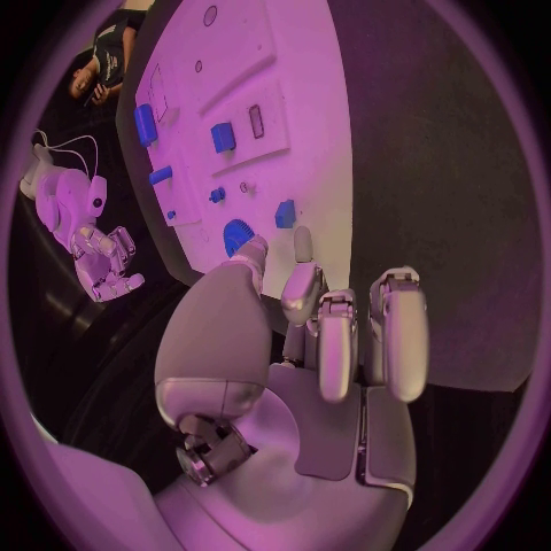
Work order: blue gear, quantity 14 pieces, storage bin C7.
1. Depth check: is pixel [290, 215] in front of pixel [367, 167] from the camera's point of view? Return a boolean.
false
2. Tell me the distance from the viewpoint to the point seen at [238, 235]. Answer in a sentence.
The point seen at [238, 235] sits about 19.4 cm away.
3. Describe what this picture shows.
A robot hand reaches towards blue parts on a pale work surface, with another robot hand to the left and a person in the background.
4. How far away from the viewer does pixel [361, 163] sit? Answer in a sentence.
It's about 10.1 cm away.
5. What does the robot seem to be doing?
Picking up or handling a blue part
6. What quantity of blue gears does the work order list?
The work order lists 14 pieces.
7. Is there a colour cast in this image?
Yes, the picture has a strong pink-purple tint, with dark edges around a round view.
